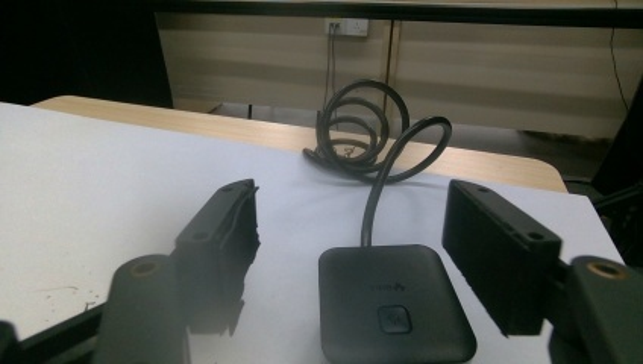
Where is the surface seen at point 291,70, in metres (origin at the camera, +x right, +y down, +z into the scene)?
(-0.126, -0.482, 1.430)

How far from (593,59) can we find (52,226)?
57.48 inches

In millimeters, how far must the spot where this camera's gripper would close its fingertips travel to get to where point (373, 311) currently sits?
53

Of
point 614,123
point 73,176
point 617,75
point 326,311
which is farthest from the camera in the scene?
point 614,123

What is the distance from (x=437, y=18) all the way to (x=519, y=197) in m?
0.739

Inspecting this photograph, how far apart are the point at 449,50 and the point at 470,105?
22.9 centimetres

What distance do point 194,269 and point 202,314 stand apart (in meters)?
0.012

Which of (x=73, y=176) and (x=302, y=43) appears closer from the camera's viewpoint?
(x=73, y=176)

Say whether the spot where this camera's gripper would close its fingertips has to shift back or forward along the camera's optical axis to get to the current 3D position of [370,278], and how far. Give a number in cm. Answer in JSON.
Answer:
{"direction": "forward", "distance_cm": 3.6}

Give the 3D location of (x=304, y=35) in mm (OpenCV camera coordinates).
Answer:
(-69, -594, 1339)

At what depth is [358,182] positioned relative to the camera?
31.3 cm

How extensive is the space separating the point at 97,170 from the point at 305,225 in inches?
9.36

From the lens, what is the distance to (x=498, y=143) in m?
1.398

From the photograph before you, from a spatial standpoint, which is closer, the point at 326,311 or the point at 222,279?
the point at 222,279

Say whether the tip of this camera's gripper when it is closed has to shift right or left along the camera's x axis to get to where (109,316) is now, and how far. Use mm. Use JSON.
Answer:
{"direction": "left", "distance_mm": 43}

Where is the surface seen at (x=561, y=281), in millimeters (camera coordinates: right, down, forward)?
(51, 21, 69)

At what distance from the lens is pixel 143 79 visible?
4.006 feet

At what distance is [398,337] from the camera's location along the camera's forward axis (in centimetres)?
12.6

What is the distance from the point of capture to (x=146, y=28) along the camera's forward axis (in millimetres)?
1169

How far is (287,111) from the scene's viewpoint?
5.013 feet

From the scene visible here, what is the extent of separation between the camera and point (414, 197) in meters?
0.290

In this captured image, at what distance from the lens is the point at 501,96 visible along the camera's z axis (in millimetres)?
1238

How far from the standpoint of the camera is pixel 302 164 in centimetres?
34.2

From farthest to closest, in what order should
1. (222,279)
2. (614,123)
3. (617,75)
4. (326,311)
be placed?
1. (614,123)
2. (617,75)
3. (326,311)
4. (222,279)

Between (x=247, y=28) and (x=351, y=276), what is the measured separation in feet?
4.776

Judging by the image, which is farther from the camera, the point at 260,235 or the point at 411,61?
the point at 411,61

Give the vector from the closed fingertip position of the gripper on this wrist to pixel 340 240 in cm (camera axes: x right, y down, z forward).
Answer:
(0.6, 3.8, 13.6)
